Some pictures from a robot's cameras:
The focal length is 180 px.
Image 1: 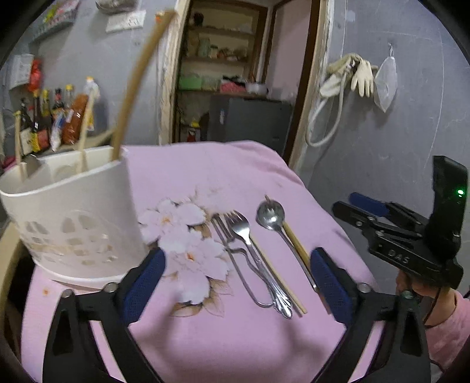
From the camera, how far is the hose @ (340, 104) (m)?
0.660 metres or so.
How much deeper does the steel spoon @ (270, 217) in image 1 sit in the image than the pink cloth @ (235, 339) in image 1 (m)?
Looks like 0.130 metres.
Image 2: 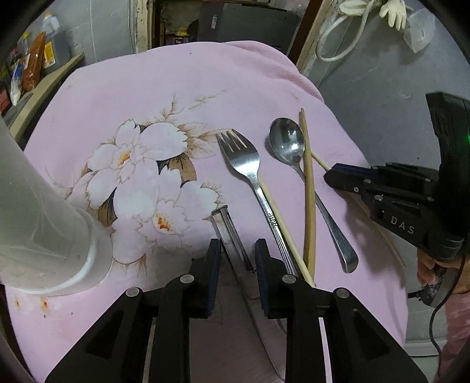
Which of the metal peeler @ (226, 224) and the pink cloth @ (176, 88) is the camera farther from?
The pink cloth is further away.
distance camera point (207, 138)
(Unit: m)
The depth is 0.164 metres.
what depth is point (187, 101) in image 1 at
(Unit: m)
The camera is 1.770 metres from point (187, 101) in image 1.
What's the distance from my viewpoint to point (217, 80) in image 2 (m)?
Looks like 0.214 metres.
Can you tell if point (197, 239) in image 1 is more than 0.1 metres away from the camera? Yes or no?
yes
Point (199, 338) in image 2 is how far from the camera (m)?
Depth: 0.090 metres.
